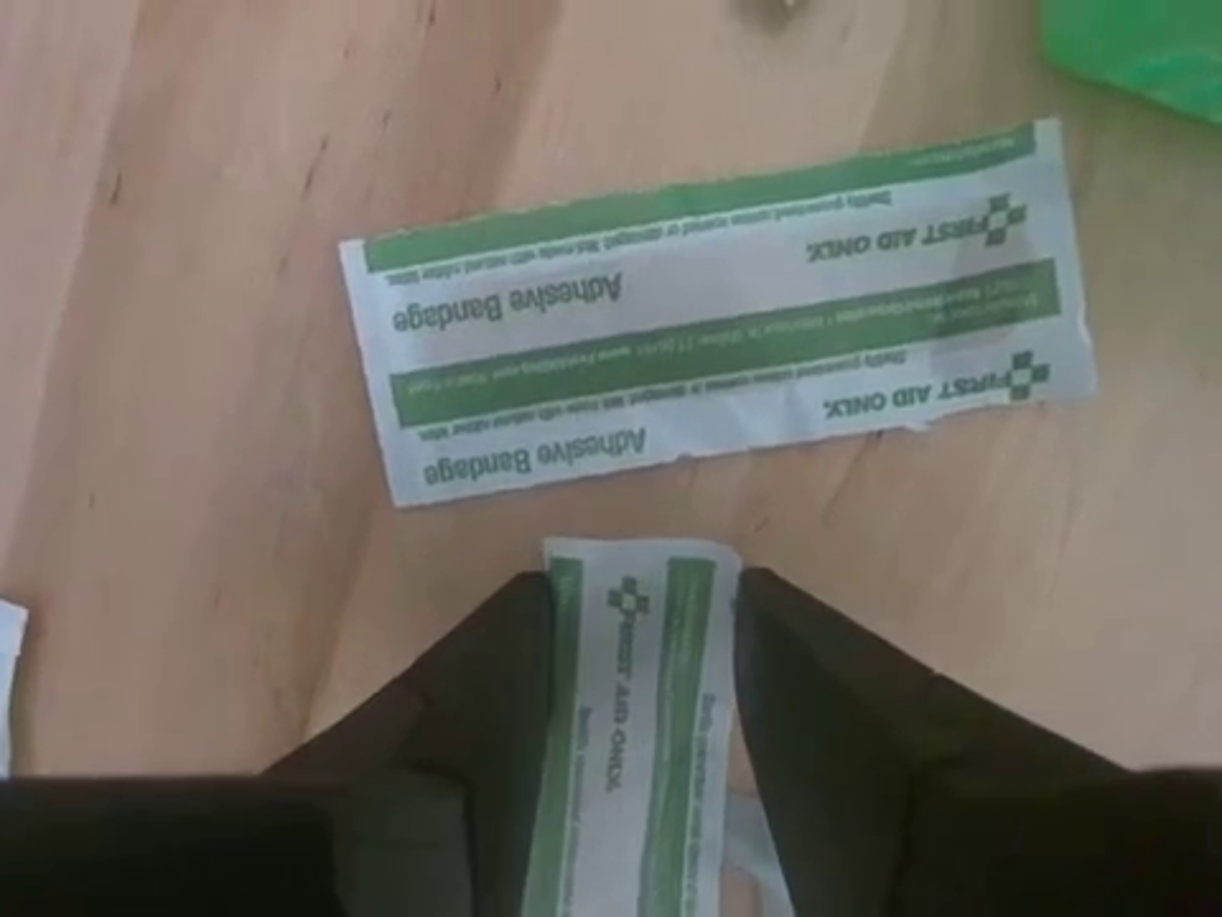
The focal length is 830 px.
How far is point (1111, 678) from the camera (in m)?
0.109
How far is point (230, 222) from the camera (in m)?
0.108
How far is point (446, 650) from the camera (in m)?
0.078
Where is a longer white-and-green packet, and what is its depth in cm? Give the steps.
Location: (640, 329)
Endpoints: (367, 379), (1077, 257)
Apparent size = √((1077 - 367)² + (379 - 257)²) = 720 px
Physical size ≈ 9.1 cm
Distance = focal length · physical size / apparent size = 830 · 9.1 / 720 = 10.5 cm
